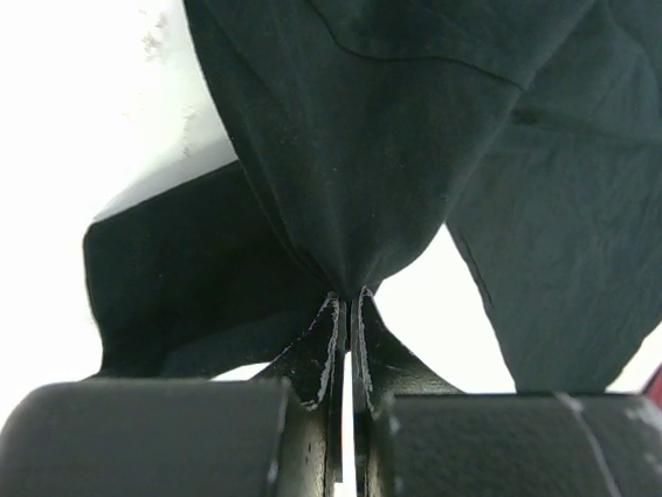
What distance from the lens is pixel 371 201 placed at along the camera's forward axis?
0.20 m

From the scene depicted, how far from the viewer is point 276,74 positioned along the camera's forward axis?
0.17 meters

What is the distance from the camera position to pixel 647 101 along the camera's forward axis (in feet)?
0.96

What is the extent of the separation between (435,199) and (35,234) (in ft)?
0.53

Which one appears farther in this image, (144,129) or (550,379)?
(550,379)

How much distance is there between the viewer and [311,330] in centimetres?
10.6

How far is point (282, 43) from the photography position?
0.17 metres

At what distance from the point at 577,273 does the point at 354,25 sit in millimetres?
261

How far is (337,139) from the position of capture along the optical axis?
0.639 feet

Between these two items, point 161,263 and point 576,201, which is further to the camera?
point 576,201

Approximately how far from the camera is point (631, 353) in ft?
1.57

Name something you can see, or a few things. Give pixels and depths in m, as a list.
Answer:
- black cloth (359, 170): 0.201 m

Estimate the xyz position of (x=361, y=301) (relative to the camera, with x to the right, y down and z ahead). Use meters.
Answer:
(0.009, 0.014, 0.126)

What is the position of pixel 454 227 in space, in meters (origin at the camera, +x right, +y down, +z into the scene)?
(0.071, -0.012, 0.261)

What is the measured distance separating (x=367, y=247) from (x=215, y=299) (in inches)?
2.69

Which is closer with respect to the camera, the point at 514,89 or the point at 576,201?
the point at 514,89

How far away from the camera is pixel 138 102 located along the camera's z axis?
0.16 meters

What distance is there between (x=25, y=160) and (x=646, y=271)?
0.47 meters
